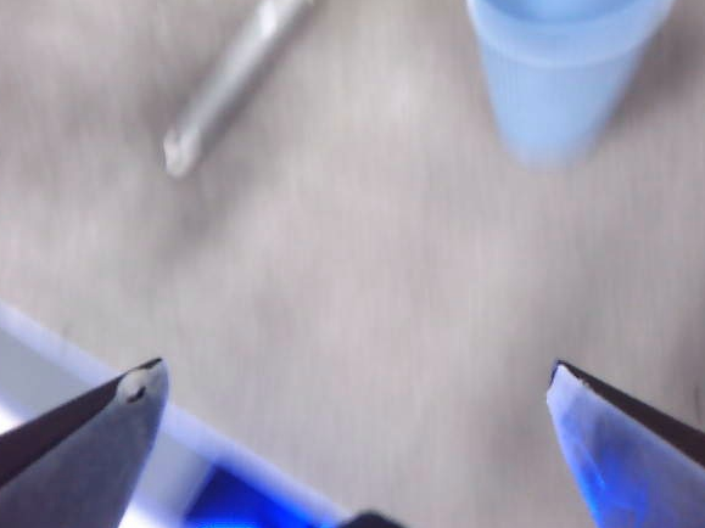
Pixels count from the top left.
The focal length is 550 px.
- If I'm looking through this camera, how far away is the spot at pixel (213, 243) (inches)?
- 13.6 inches.
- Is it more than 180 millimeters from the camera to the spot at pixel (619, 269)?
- Yes.
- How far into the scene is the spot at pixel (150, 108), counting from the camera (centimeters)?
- 40.1 centimeters.
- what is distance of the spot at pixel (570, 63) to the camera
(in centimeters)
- 22.3 centimeters.
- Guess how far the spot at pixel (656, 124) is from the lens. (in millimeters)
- 302 millimeters.
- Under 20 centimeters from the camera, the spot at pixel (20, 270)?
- No.
